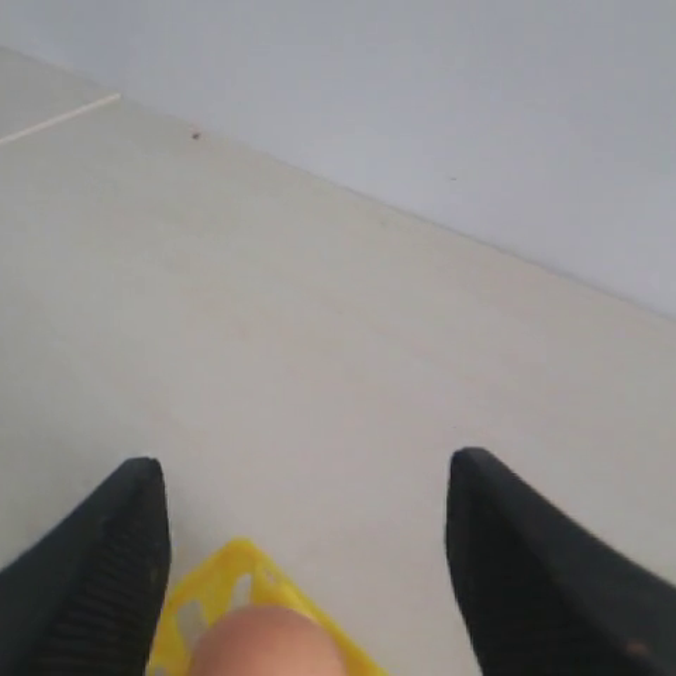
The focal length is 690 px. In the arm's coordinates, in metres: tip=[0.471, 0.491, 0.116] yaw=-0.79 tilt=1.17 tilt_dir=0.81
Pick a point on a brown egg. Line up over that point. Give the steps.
Brown egg: at (257, 640)
Going straight down, the gripper lands: below the image
Error right in the image ≈ -0.016 m
Error up in the image ≈ 0.008 m
Image right, in the arm's axes = (cos(yaw), sin(yaw)) = (cos(-0.79), sin(-0.79)) = (0.704, -0.710)
Image up, in the arm's axes = (-sin(yaw), cos(yaw)) = (0.710, 0.704)
Move = error right × image right + error up × image up = -0.016 × (0.704, -0.710) + 0.008 × (0.710, 0.704) = (-0.006, 0.017) m
Goal = tip + move = (0.471, 0.491) + (-0.006, 0.017) = (0.465, 0.508) m
Distance to move = √((-0.006)² + 0.017²) = 0.018 m
Lined up to begin with (within 0.02 m)? 0.018 < 0.02, so yes
